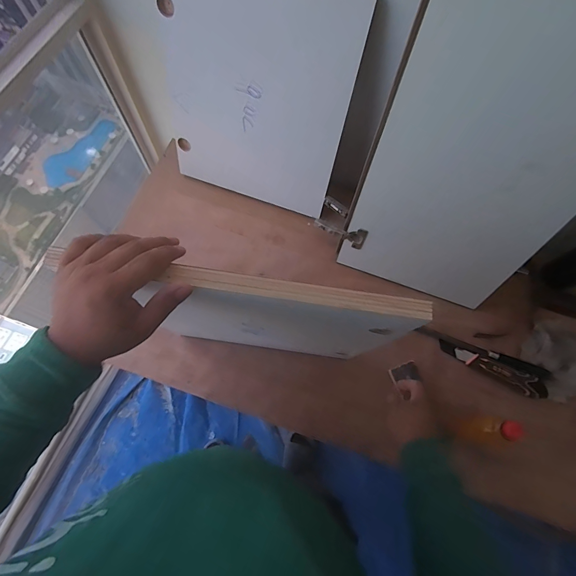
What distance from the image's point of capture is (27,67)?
710 millimetres

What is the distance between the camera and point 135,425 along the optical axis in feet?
4.37

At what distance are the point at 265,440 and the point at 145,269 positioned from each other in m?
1.15

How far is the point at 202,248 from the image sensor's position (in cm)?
84.2

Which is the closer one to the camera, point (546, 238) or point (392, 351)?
point (546, 238)

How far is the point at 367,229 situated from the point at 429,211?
0.13 meters

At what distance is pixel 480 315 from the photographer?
826 millimetres

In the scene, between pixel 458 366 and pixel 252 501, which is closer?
pixel 252 501

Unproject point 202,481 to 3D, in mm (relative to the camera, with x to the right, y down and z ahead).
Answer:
(-78, 177, 318)

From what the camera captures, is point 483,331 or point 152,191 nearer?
point 483,331

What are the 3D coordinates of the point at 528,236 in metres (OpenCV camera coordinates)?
(0.447, -0.095, 0.644)

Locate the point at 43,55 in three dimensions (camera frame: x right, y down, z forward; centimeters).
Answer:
(-53.1, -50.6, 75.4)

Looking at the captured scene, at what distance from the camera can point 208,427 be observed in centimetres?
132.9

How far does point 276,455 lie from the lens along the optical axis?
4.253 ft

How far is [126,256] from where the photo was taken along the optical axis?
0.33 meters

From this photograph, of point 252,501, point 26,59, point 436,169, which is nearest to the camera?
point 252,501

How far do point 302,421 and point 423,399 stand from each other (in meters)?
0.31

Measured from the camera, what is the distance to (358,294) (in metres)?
0.34

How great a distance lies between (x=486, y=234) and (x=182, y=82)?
2.366ft

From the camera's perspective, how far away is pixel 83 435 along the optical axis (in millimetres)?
1310

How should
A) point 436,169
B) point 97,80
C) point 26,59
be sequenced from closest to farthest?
1. point 436,169
2. point 26,59
3. point 97,80

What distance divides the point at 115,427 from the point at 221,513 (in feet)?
4.19

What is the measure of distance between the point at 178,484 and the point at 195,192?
0.78 m
